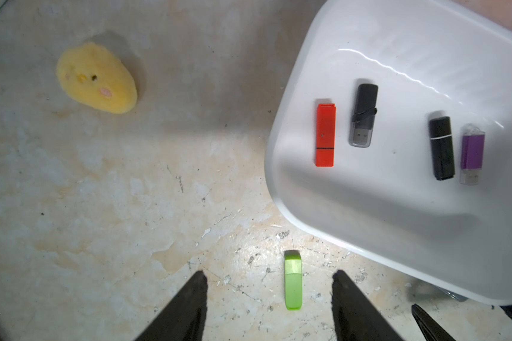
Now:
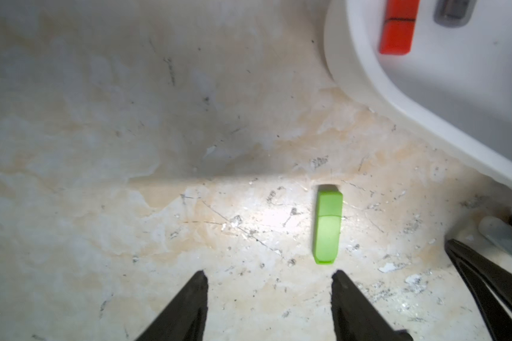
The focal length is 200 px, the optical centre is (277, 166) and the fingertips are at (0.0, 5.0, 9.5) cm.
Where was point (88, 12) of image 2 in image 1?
[131, 154]
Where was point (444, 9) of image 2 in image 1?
[354, 137]
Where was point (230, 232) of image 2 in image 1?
[223, 287]
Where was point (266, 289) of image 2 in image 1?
[252, 330]
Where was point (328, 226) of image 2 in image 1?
[293, 281]
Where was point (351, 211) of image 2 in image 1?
[311, 269]
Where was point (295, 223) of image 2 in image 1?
[270, 279]
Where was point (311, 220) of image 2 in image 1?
[282, 276]
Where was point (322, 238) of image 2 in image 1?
[289, 290]
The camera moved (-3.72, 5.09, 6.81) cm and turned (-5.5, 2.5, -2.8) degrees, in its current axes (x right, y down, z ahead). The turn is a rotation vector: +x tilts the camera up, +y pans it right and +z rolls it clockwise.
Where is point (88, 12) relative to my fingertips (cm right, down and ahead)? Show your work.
In image 1: (131, 154)
Lens distortion: small
Corrected for the turn = (131, 154) rotated by (5.5, -2.5, 2.8) degrees = (117, 126)
Shift in y = 126 - 12 = 114 px
Pixels from centre = 126 - 166 = -40 px
Depth = (focal length × move down - pixels from centre × move ahead) / shift = (200 × 5.09 - (-40) × 6.81) / 114 = (1018 - (-272.4)) / 114 = 1290.4 / 114 = 11.3 cm
Right of the camera ≈ -10.7 cm
Down from the camera ≈ -8.2 cm
Offset = (right, down, depth) - fingertips = (-10.7, -8.2, 11.3) - (0.0, 5.0, 9.5) = (-10.7, -13.2, 1.8) cm
Would the fingertips close on that exact spot? no
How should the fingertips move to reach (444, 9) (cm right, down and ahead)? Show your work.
In image 1: (354, 137)
Lens distortion: small
Corrected for the turn = (354, 137) rotated by (5.5, -2.5, 2.8) degrees = (347, 121)
Shift in y = 121 - 9 = 112 px
Pixels from centre = 121 - 166 = -45 px
Depth = (focal length × move down - pixels from centre × move ahead) / shift = (200 × 5.09 - (-45) × 6.81) / 112 = (1018 - (-306.45)) / 112 = 1324.45 / 112 = 11.8 cm
Right of the camera ≈ 9.9 cm
Down from the camera ≈ -8.7 cm
Offset = (right, down, depth) - fingertips = (9.9, -8.7, 11.8) - (0.0, 5.0, 9.5) = (9.9, -13.7, 2.3) cm
Would the fingertips close on that exact spot? no
